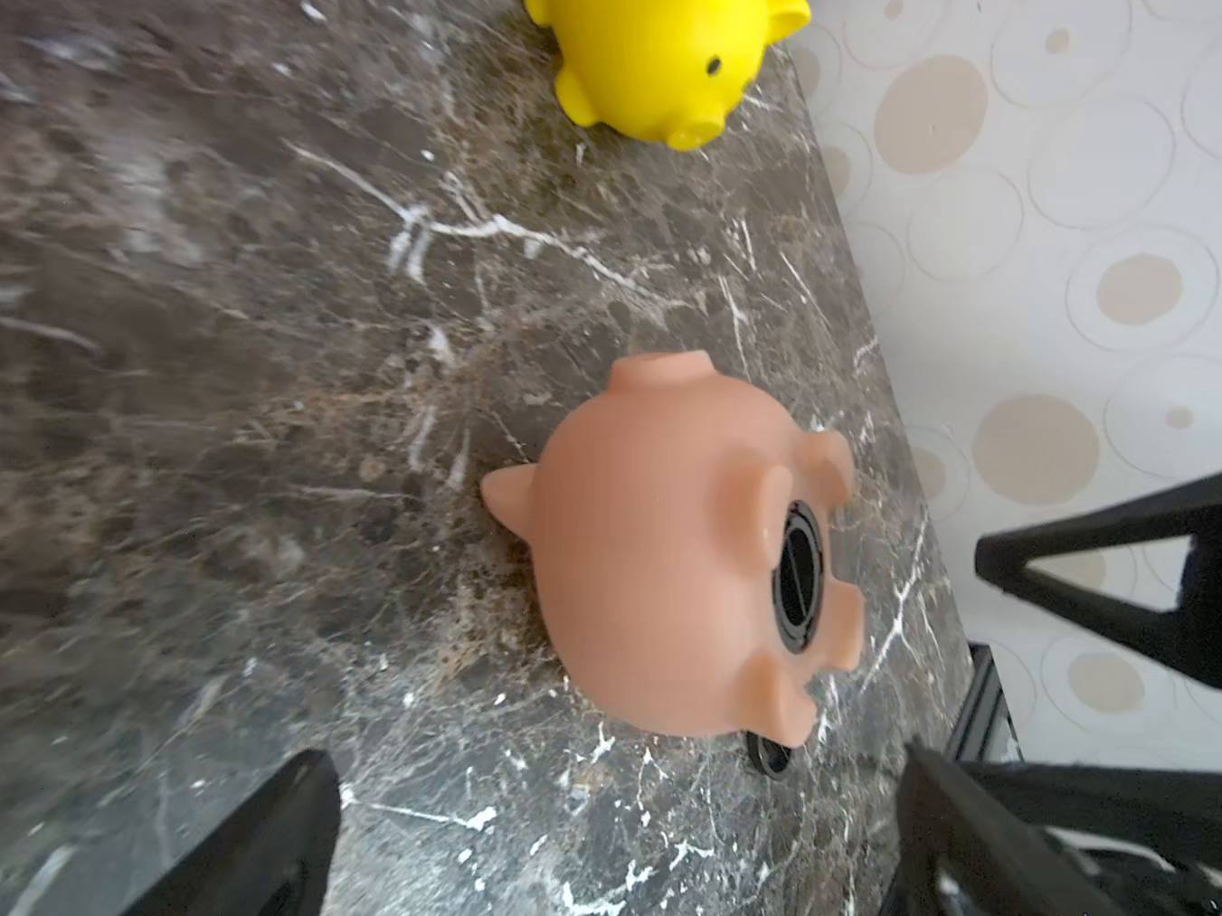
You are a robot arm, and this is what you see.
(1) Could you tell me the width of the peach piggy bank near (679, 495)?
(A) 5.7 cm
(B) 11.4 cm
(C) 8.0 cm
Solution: B
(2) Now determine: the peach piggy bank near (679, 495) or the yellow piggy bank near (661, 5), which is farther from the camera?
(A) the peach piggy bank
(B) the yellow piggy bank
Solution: B
